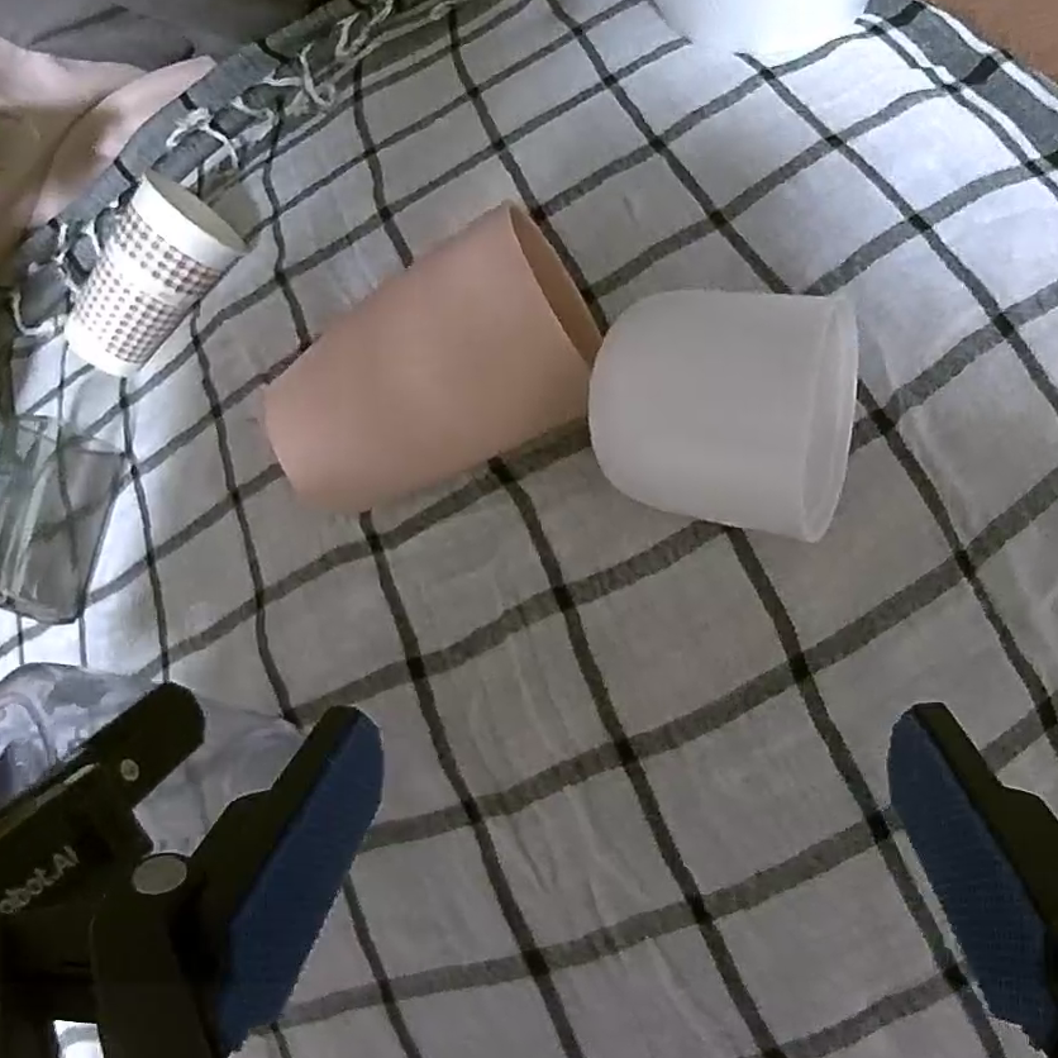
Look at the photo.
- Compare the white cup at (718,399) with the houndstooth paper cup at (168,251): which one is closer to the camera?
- the white cup
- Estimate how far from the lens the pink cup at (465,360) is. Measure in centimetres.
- approximately 22.4 cm
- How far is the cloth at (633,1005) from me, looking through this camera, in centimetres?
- approximately 20.3 cm
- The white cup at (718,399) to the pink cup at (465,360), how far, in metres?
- approximately 0.078 m
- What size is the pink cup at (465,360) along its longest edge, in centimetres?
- approximately 11.5 cm
